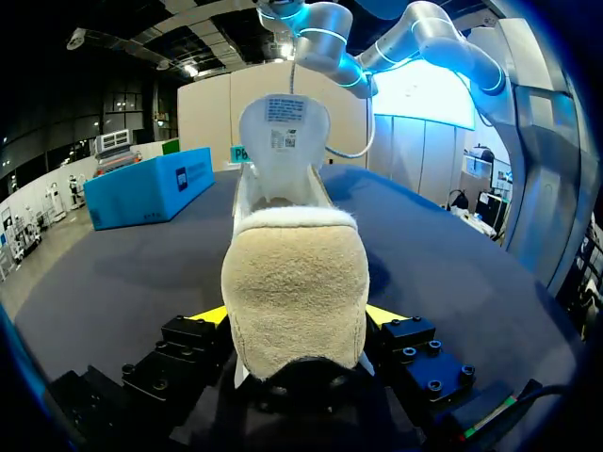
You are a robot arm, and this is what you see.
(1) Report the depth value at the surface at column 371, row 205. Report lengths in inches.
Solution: 16.2 inches
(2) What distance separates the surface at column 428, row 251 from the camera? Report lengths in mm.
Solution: 243 millimetres
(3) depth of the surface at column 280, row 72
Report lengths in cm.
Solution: 171.4 centimetres
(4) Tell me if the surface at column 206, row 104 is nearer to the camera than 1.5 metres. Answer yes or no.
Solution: no
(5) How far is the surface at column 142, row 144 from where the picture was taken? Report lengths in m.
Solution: 4.047 metres
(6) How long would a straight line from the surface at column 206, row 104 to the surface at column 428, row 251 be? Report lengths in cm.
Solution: 276.8 centimetres
